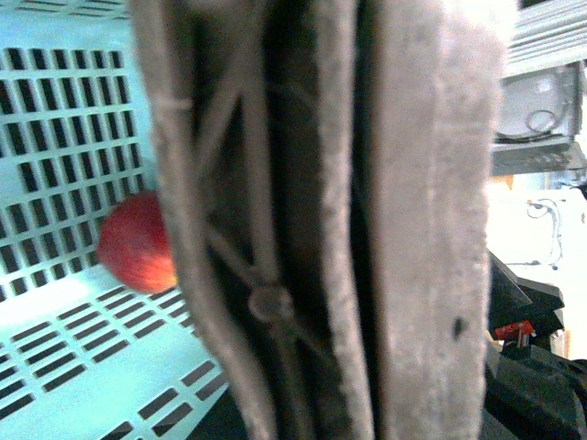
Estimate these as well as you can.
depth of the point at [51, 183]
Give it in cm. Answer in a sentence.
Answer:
The point at [51, 183] has a depth from the camera of 26.1 cm.
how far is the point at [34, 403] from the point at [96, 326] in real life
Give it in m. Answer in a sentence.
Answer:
In the real scene, the point at [96, 326] and the point at [34, 403] are separated by 0.063 m, point to point.
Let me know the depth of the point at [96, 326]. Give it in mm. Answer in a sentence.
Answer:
The point at [96, 326] has a depth from the camera of 270 mm.
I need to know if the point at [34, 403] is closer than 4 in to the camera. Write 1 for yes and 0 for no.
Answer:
0
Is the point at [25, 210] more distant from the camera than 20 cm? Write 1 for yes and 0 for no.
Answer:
1
